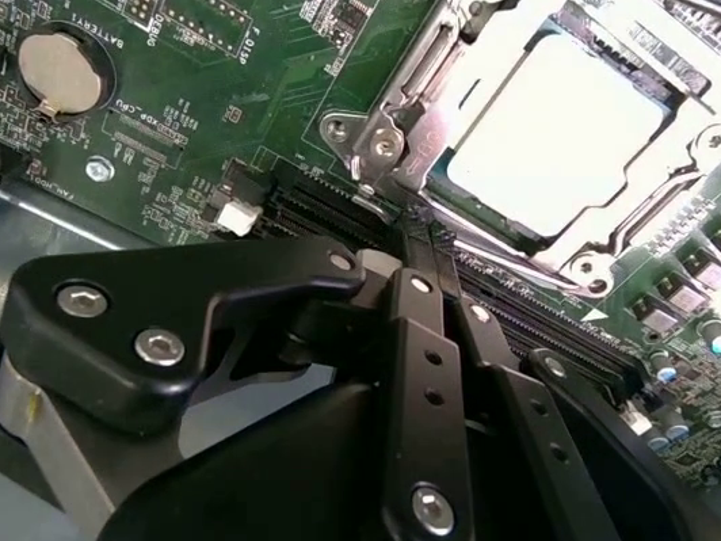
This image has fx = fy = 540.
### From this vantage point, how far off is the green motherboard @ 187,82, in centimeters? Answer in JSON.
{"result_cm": 14.0}

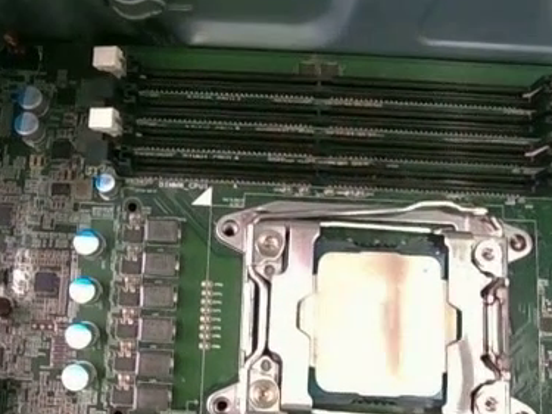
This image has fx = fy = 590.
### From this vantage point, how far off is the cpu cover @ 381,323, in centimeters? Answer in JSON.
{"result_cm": 18.0}

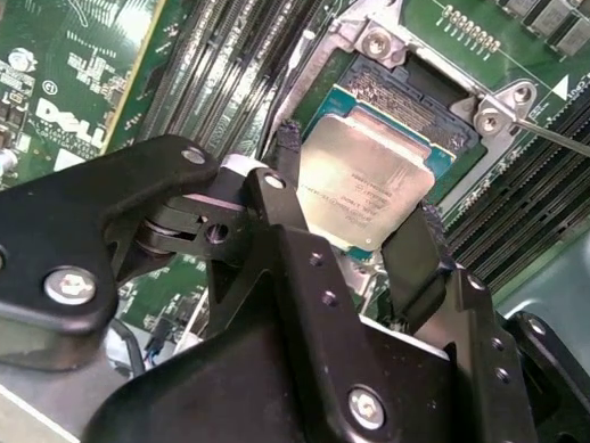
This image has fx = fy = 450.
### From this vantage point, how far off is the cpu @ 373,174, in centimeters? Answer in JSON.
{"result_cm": 14.2}

